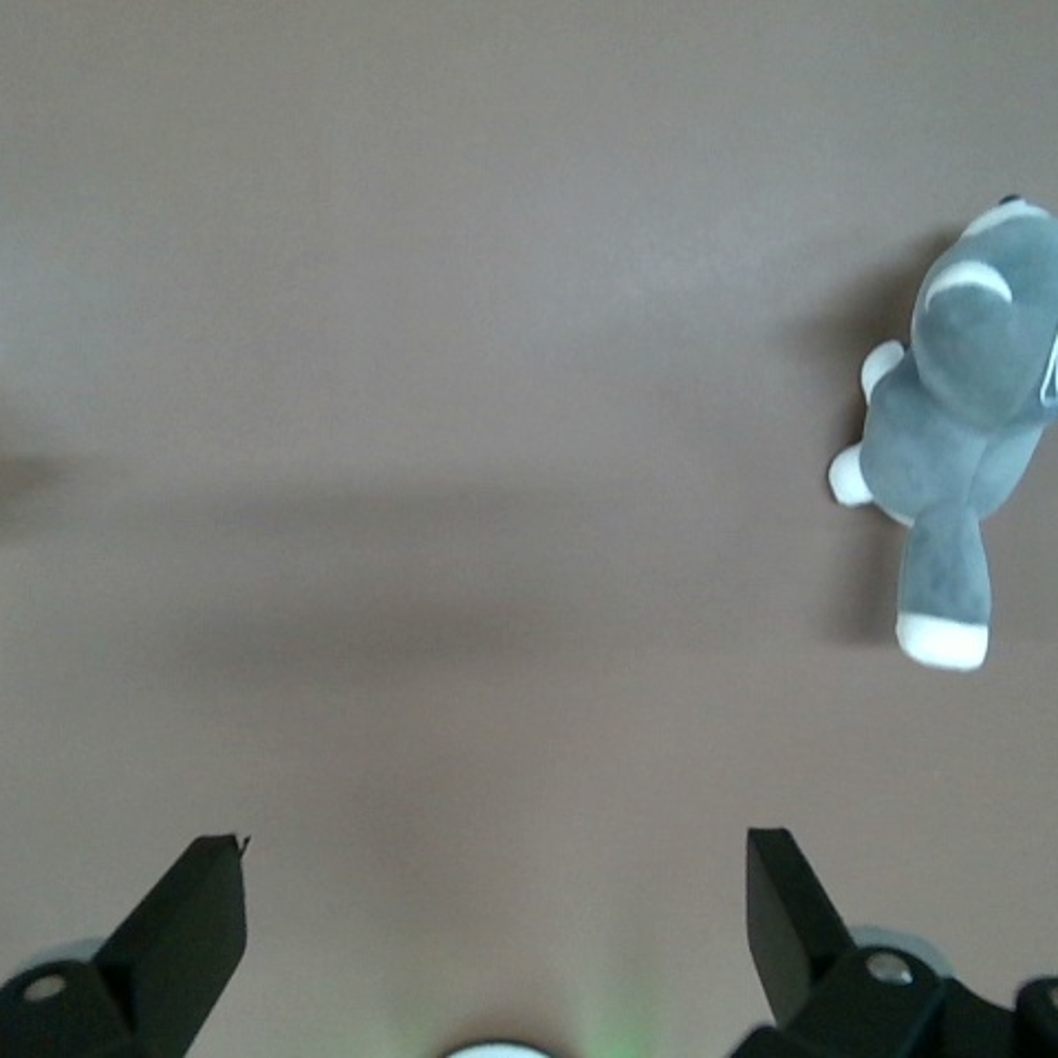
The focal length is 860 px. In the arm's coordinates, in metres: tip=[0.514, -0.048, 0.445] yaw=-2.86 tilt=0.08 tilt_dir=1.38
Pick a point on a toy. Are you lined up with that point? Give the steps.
Toy: pixel (1034, 314)
Where the gripper would land: (552, 499)
Offset right in the picture: about 0.251 m
Offset up in the picture: about 0.116 m
Picture right, in the arm's axes = (cos(yaw), sin(yaw)) = (cos(-2.86), sin(-2.86)) = (-0.961, -0.278)
Picture up, in the arm's axes = (-sin(yaw), cos(yaw)) = (0.278, -0.961)
Move = offset right * picture right + offset up * picture up = 0.251 * (-0.961, -0.278) + 0.116 * (0.278, -0.961) = (-0.209, -0.181) m
Goal = tip + move = (0.514, -0.048) + (-0.209, -0.181) = (0.305, -0.229) m
Distance to move = sqrt((-0.209)^2 + (-0.181)^2) = 0.276 m
Lined up (within 0.02 m)? 0.276 >= 0.02, so no
